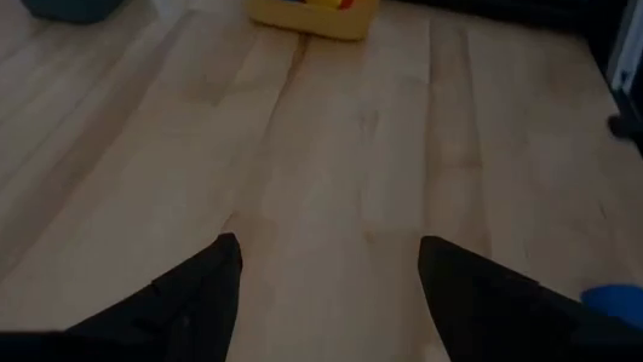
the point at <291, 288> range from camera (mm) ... 239
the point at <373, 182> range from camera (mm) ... 305
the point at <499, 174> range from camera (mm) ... 328
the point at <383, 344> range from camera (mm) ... 225
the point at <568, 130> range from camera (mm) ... 380
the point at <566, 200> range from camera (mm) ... 319
